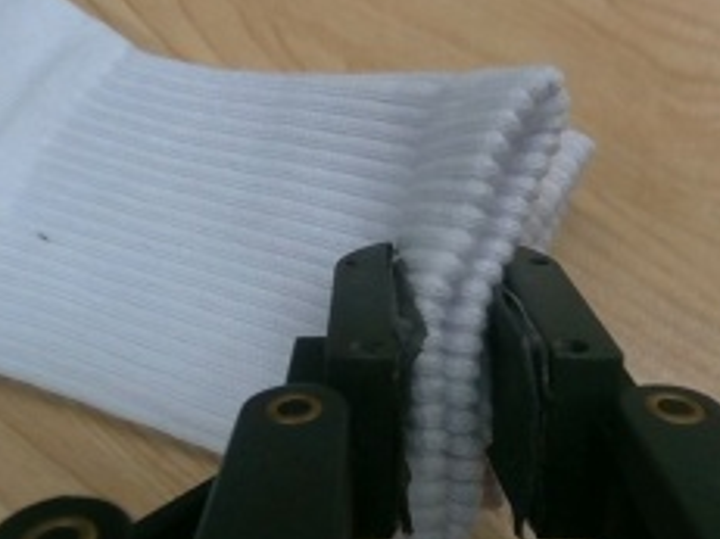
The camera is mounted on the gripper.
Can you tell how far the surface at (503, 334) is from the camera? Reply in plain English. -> Measured from the camera, the surface at (503, 334) is 8.5cm away.
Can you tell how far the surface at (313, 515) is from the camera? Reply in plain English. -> Measured from the camera, the surface at (313, 515) is 5.6cm away.
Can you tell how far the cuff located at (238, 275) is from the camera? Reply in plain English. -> Measured from the camera, the cuff located at (238, 275) is 11.9cm away.
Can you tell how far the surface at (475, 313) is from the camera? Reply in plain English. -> Measured from the camera, the surface at (475, 313) is 9.1cm away.
